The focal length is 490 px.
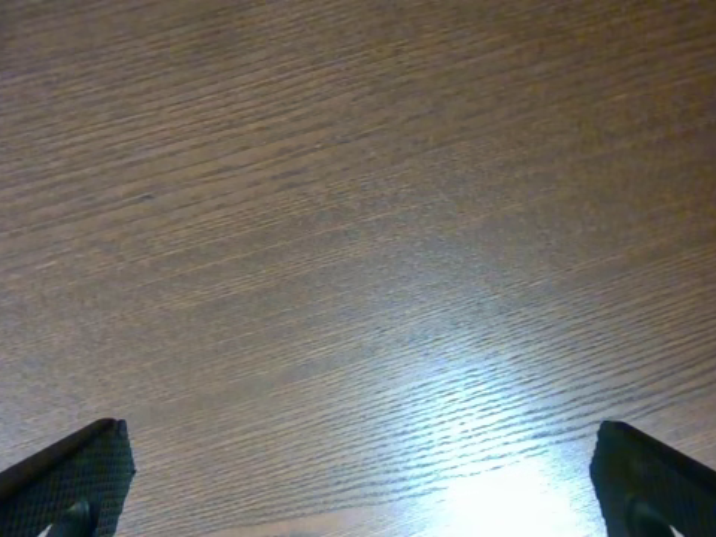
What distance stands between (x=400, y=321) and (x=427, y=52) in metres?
0.118

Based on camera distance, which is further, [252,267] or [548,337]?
[548,337]

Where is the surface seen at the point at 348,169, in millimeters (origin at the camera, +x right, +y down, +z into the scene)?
(-4, -43, 208)

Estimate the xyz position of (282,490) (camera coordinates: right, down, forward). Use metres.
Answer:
(-0.037, 0.110, 0.239)

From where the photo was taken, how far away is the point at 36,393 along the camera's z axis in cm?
20.9

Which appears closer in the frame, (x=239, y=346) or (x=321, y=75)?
(x=321, y=75)

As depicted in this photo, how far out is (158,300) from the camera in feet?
0.685

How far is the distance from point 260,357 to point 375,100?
0.124 meters

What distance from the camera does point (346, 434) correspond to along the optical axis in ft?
0.780

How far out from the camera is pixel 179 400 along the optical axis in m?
0.221

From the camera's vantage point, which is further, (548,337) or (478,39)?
(548,337)

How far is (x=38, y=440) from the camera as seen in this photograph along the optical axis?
21.5 cm

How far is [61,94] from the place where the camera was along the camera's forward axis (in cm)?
18.5

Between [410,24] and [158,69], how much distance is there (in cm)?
10.3

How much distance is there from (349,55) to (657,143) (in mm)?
150

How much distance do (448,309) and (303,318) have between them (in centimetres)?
6.8

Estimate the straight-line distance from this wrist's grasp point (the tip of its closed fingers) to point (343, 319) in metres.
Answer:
0.129

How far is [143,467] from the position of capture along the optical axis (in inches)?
8.89

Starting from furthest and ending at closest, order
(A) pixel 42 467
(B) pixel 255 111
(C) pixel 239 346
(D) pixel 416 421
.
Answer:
1. (D) pixel 416 421
2. (C) pixel 239 346
3. (B) pixel 255 111
4. (A) pixel 42 467

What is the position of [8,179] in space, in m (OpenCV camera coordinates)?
(-0.138, -0.035, 0.188)

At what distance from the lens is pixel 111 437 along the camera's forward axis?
0.290ft

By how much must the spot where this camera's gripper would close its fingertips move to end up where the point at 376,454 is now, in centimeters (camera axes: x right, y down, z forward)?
(1.0, 5.9, 14.8)

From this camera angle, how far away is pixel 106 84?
0.186m

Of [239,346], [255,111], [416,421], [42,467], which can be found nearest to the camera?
[42,467]

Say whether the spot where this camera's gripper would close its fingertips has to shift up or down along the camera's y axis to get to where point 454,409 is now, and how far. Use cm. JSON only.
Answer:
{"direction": "down", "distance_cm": 3.6}

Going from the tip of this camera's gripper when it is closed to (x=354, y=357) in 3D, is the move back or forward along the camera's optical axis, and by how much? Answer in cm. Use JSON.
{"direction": "forward", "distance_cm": 13.4}

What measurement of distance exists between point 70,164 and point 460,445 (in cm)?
22.1
